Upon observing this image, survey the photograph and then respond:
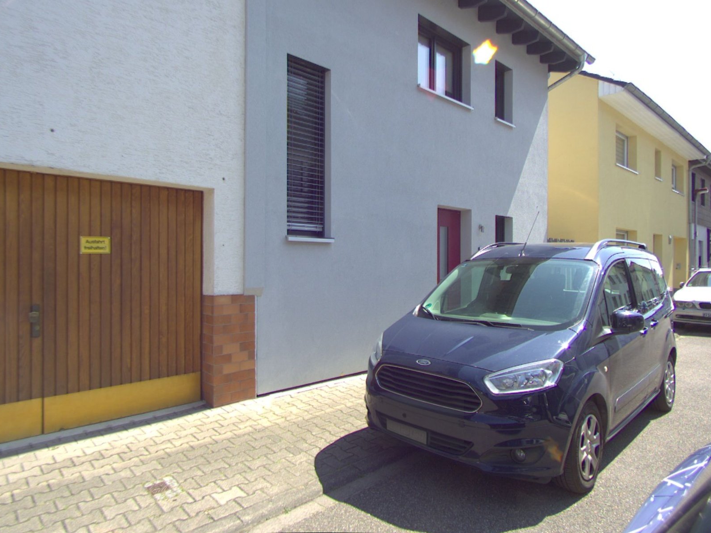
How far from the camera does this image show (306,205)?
5.76 metres

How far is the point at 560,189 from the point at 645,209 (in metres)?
3.99

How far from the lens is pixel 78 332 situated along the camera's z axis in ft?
12.4

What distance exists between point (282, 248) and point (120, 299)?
179cm

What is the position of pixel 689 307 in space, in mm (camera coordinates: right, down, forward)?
(7621, 895, 10741)

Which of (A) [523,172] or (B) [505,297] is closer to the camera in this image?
(B) [505,297]

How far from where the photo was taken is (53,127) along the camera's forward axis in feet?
11.3

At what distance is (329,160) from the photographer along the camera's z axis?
5.60m

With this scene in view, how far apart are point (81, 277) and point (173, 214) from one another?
105cm

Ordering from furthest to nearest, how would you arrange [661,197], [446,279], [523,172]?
[661,197]
[523,172]
[446,279]

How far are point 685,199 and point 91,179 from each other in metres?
20.8

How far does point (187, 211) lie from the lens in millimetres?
4515

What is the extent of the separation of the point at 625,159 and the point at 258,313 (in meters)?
14.0

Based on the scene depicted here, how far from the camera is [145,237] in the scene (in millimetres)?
4203

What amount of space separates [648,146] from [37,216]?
16.6 m

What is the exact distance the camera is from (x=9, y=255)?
3.44m

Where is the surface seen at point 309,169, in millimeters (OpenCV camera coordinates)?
(-648, -1277, 6010)

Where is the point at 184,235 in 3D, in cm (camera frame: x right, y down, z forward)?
(-180, -31, 450)

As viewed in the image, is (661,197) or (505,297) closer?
(505,297)

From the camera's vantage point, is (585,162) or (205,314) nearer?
(205,314)

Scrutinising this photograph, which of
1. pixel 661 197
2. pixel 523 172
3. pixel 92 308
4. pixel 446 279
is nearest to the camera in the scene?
pixel 92 308

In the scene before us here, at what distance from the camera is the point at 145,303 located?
13.7 ft

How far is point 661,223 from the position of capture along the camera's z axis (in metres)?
15.8
